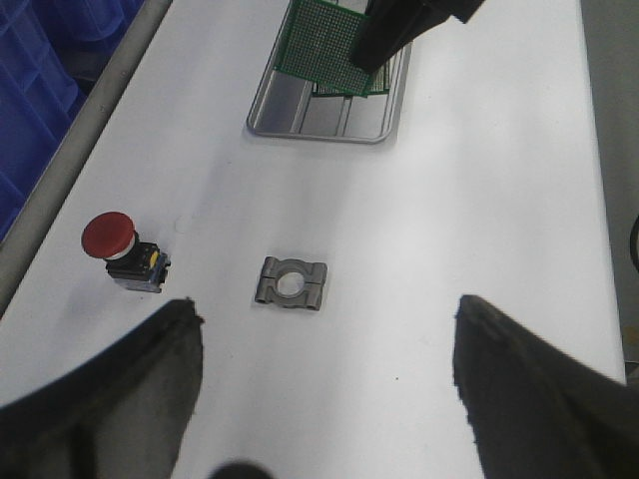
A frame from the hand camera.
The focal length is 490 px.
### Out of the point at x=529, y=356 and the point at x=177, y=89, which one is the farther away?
point at x=177, y=89

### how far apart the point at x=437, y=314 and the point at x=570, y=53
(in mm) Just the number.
315

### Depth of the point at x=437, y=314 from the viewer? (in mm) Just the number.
374

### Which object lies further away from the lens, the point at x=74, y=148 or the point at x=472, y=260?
point at x=74, y=148

